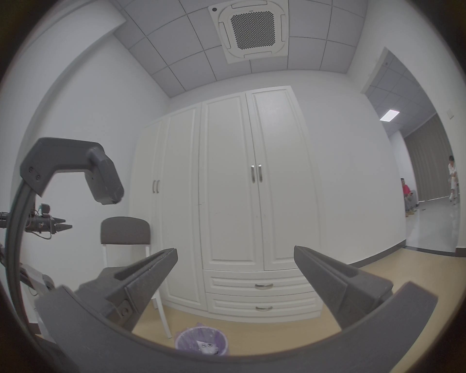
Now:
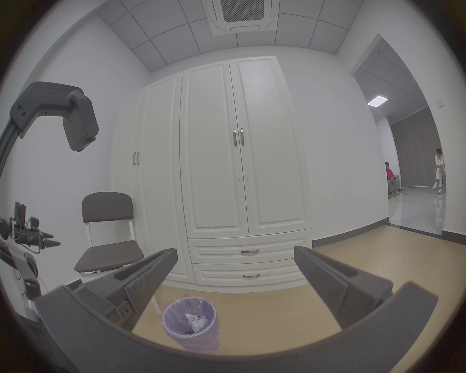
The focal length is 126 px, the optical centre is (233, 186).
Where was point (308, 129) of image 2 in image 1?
[324, 156]
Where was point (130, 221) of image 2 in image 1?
[147, 247]
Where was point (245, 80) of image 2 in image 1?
[262, 112]
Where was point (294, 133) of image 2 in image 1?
[311, 168]
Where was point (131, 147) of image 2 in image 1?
[150, 175]
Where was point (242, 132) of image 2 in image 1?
[260, 167]
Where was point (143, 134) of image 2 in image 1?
[162, 163]
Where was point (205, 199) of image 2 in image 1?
[222, 233]
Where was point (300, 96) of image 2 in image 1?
[315, 122]
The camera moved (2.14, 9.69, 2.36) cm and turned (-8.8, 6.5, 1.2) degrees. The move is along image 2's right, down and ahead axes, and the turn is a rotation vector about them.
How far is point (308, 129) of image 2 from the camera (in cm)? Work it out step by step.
Match in image 1: (324, 156)
Lens distortion: too large to triangulate
Depth ≈ 120.5 cm
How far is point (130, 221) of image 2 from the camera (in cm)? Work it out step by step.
Match in image 1: (147, 247)
Lens distortion: too large to triangulate
Depth ≈ 76.5 cm
